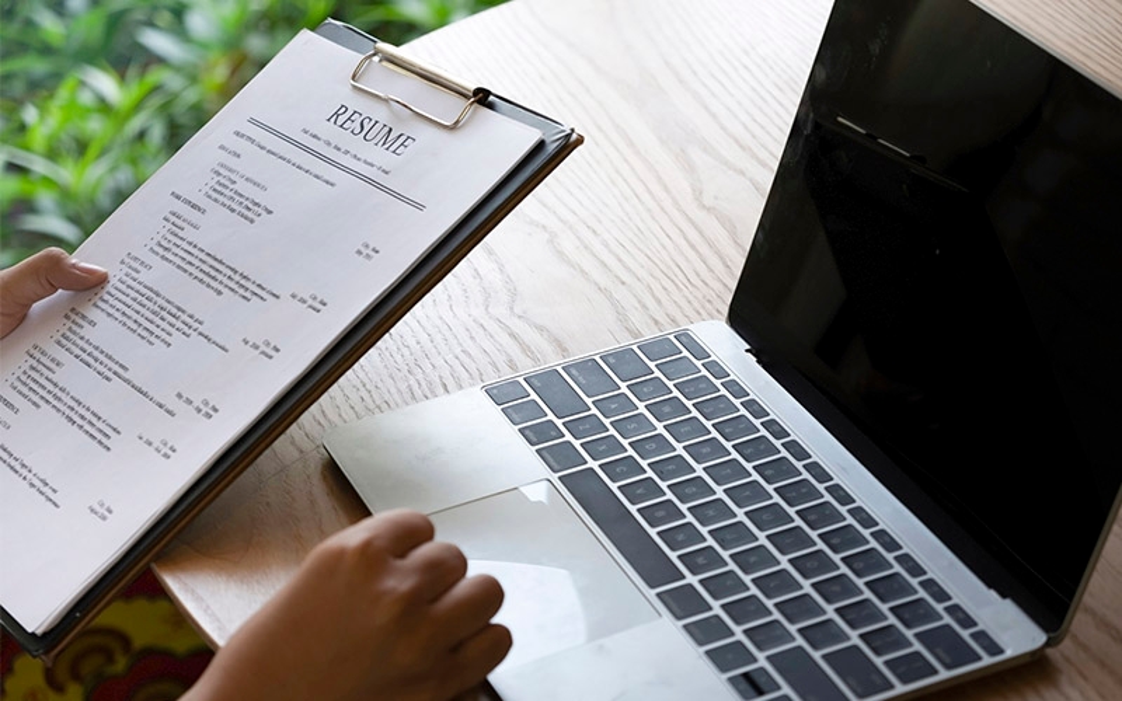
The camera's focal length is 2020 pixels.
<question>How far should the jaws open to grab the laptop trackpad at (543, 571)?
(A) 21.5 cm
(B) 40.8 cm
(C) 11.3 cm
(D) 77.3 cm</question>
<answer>(C) 11.3 cm</answer>
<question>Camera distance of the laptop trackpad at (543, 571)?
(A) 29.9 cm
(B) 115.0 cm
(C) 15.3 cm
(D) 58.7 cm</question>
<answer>(B) 115.0 cm</answer>
